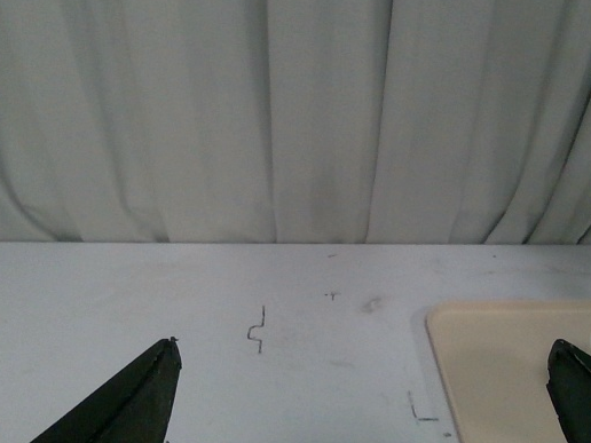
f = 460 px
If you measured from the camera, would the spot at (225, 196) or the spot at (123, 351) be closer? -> the spot at (123, 351)
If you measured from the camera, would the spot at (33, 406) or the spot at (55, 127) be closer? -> the spot at (33, 406)
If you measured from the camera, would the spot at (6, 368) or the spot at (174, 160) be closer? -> the spot at (6, 368)
